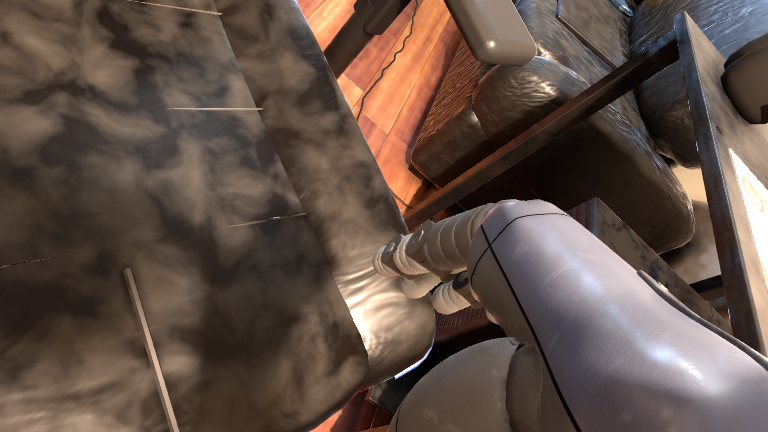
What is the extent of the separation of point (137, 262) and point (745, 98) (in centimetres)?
75.3

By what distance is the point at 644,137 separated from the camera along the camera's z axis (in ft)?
4.246

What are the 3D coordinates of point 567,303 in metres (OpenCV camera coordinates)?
(0.035, 0.017, 0.094)

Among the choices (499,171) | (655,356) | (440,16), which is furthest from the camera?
(440,16)

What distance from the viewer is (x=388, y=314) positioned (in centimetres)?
48.7

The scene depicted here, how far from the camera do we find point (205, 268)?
0.403 meters

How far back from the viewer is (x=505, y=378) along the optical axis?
9.3 centimetres

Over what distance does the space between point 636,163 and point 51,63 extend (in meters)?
1.095

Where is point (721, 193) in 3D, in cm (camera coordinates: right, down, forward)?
(33.3, -2.2, 49.2)

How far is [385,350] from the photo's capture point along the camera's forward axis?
0.482m

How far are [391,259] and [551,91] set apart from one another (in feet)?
3.194

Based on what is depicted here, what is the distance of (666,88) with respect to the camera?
125.3cm

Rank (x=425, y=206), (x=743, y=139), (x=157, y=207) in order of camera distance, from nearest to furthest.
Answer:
(x=157, y=207)
(x=743, y=139)
(x=425, y=206)

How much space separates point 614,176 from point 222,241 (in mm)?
985

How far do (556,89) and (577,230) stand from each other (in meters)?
1.033

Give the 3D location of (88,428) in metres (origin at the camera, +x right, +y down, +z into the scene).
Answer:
(-0.187, 0.135, 0.316)

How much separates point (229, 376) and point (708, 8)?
150.6 centimetres

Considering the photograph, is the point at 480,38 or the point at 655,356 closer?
the point at 655,356

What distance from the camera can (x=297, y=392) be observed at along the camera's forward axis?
41.3 centimetres

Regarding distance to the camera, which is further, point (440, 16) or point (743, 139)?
point (440, 16)

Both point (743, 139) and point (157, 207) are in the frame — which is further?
point (743, 139)

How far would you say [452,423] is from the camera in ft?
0.313

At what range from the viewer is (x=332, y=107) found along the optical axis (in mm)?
534
